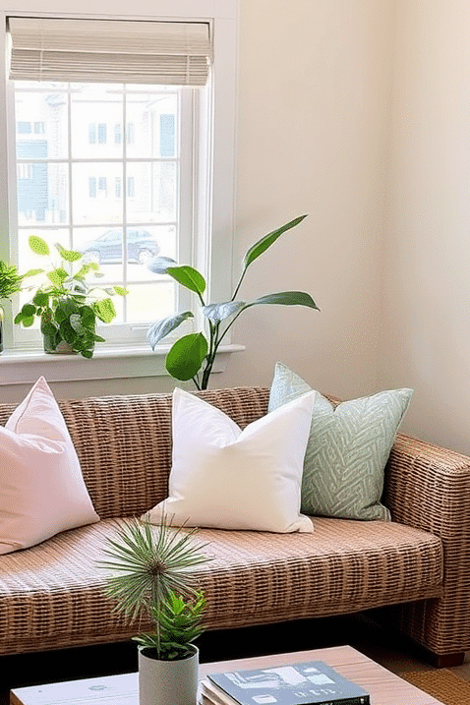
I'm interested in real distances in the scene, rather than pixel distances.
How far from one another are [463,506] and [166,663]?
1.55m

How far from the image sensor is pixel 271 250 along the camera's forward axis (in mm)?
4999

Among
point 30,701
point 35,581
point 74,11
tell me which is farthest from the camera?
point 74,11

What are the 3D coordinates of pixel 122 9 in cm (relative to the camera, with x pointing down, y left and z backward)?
(-112, 37, -464)

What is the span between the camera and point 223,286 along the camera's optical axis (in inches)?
194

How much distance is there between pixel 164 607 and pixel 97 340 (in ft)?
6.96

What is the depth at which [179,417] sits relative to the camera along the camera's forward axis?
4.24 meters

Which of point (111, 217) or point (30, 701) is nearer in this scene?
point (30, 701)

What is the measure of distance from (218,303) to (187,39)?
0.89 m

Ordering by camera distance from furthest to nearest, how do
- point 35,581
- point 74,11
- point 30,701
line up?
point 74,11, point 35,581, point 30,701

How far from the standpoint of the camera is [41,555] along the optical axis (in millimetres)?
3789

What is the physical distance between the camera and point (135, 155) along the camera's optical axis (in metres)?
4.85

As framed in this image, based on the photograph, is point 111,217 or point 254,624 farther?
point 111,217

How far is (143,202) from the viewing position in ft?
16.0

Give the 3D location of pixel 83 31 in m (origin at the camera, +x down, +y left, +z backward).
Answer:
(-1.04, 0.50, -4.58)

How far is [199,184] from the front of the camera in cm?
494

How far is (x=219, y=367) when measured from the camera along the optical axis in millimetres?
4966

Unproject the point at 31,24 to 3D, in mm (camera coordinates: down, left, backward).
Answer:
(-1051, 656, -4501)

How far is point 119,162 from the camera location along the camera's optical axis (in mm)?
4823

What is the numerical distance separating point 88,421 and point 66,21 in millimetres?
1325

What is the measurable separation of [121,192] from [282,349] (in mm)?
833

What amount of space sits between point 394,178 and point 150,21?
1085 millimetres

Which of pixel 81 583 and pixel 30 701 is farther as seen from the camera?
pixel 81 583
